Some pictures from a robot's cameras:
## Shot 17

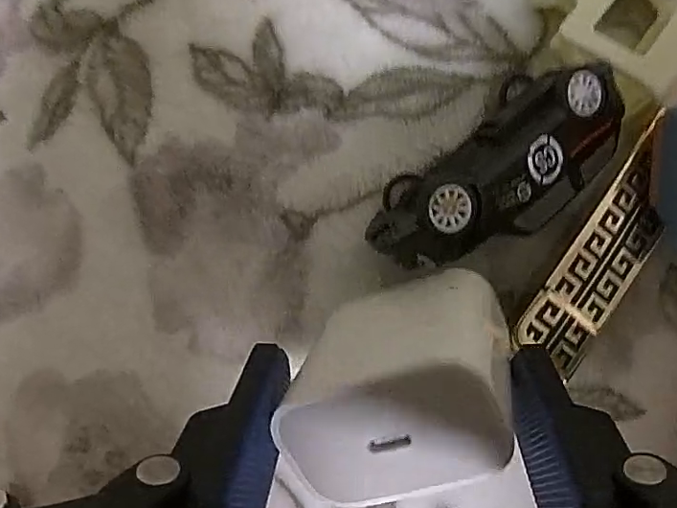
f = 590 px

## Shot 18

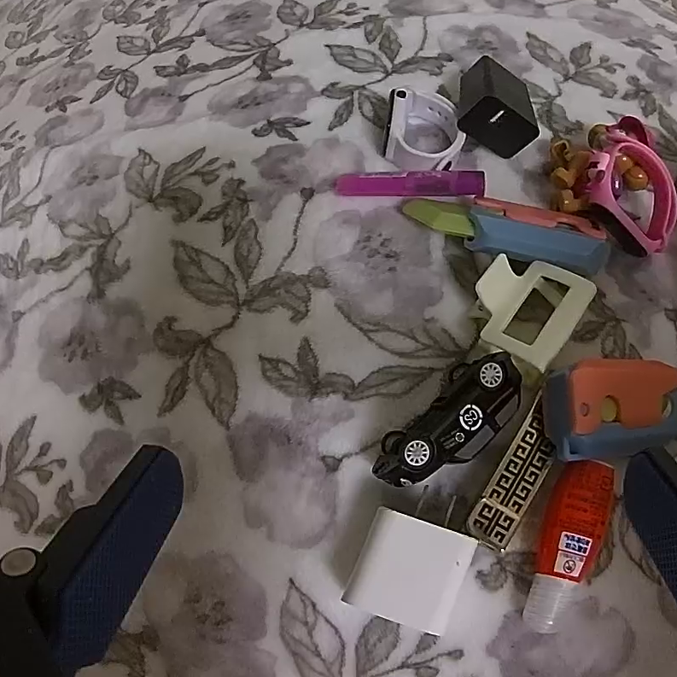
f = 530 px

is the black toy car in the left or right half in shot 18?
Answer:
right
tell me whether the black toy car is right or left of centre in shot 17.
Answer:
right
